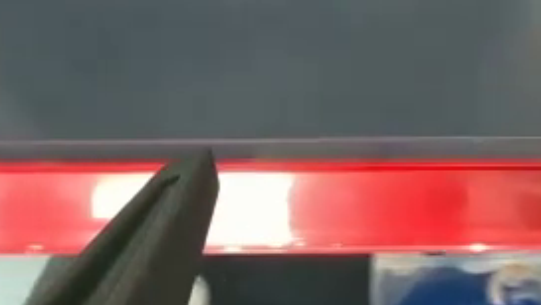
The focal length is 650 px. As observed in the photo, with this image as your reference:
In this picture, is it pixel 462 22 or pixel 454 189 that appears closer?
pixel 454 189

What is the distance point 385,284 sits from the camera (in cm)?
46.7

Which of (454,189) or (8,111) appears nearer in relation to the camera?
(454,189)

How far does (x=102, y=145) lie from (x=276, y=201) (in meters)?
0.07

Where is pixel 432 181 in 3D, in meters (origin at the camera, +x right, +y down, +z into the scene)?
(0.065, 0.011, 0.256)

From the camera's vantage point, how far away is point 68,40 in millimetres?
341

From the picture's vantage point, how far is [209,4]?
348 millimetres

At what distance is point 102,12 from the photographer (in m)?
0.35

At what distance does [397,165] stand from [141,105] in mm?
114

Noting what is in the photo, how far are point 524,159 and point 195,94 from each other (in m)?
0.14

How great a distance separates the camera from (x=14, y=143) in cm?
28.7

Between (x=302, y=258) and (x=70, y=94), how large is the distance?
0.48m

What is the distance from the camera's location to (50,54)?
1.097ft

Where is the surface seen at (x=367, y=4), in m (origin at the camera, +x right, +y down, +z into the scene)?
(0.050, -0.075, 0.333)

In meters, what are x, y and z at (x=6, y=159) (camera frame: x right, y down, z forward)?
(-0.103, 0.003, 0.289)

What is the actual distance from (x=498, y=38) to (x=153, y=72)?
16.1 cm

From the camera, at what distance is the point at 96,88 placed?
31.1 centimetres

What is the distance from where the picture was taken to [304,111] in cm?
28.3

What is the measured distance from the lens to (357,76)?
11.60 inches

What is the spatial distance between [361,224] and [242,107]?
7.2 centimetres
